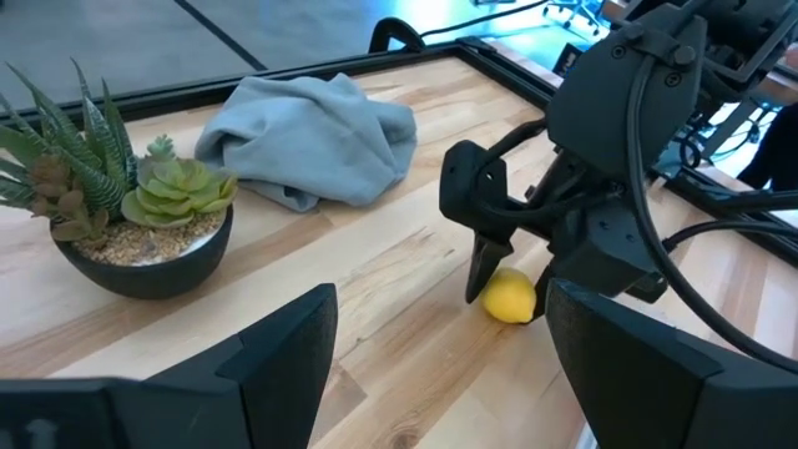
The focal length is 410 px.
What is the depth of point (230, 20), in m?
2.55
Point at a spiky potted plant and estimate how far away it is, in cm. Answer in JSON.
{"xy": [125, 213], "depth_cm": 24.2}
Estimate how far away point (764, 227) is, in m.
0.54
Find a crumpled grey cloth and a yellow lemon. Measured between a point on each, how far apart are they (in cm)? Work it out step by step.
Crumpled grey cloth: pixel (312, 142), depth ≈ 37.5 cm
Yellow lemon: pixel (508, 299), depth ≈ 33.1 cm
Gap in the image plane ≈ 21.9 cm
Depth gap = 37.5 - 33.1 = 4.4 cm
Total distance = √(gap in the image plane² + depth gap²) = √(21.9² + 4.4²) = 22.3 cm
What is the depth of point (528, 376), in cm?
32.2
